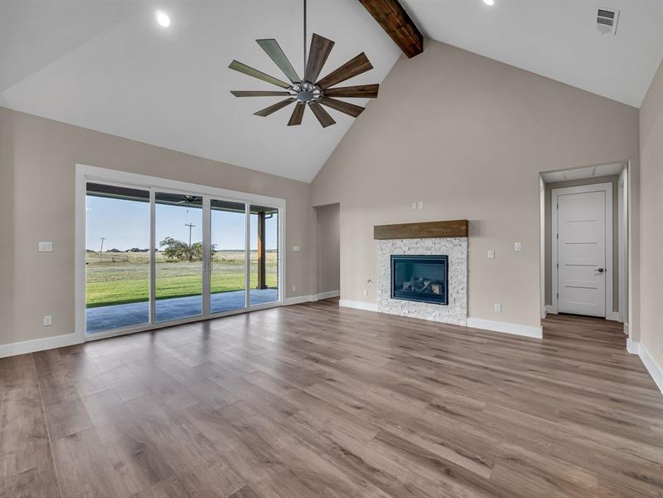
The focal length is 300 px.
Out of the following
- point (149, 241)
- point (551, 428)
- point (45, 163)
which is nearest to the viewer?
point (551, 428)

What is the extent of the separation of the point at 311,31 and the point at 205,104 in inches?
78.0

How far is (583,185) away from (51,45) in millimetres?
8253

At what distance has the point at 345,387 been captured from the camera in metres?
2.80

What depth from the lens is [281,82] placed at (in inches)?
118

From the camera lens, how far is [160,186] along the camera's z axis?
16.5ft

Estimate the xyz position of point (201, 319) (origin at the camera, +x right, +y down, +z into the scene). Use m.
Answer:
(-2.40, 1.31, 5.52)

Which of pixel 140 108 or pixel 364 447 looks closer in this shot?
pixel 364 447

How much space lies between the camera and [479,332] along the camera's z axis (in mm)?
4664

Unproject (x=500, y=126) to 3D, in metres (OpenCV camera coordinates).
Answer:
(2.67, -1.92, 4.69)

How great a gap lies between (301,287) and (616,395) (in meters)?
5.83

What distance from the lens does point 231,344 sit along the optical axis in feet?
13.3

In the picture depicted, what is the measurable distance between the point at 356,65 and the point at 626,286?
225 inches

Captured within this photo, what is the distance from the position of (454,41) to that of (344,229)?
3.94m

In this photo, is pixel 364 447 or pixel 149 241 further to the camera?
pixel 149 241

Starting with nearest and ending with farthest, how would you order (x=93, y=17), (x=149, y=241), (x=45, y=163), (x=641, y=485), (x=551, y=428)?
(x=641, y=485) < (x=551, y=428) < (x=93, y=17) < (x=45, y=163) < (x=149, y=241)

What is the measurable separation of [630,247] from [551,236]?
2.37 m

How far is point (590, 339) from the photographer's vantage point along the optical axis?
4.23 m

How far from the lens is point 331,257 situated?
831 cm

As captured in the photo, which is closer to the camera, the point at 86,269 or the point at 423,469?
the point at 423,469

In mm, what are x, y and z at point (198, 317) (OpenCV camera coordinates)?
(-2458, 1264, 5512)

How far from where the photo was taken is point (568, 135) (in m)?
4.13

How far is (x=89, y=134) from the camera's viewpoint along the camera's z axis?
4293 mm
